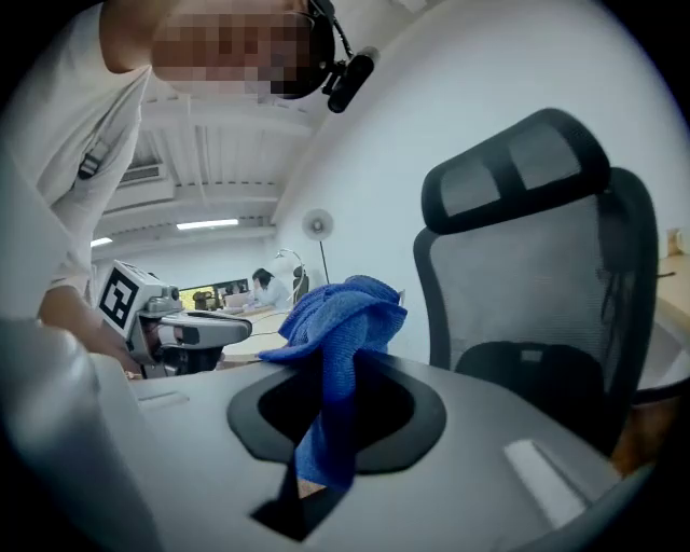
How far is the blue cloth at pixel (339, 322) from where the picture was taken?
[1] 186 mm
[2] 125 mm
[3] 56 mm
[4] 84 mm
4
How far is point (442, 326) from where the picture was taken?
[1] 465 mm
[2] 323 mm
2
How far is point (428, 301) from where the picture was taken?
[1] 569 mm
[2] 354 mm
2
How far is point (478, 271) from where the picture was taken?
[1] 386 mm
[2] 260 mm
2
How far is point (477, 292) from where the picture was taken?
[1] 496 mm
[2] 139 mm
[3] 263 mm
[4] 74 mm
3
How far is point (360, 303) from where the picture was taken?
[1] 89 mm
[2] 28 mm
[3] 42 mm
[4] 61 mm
1
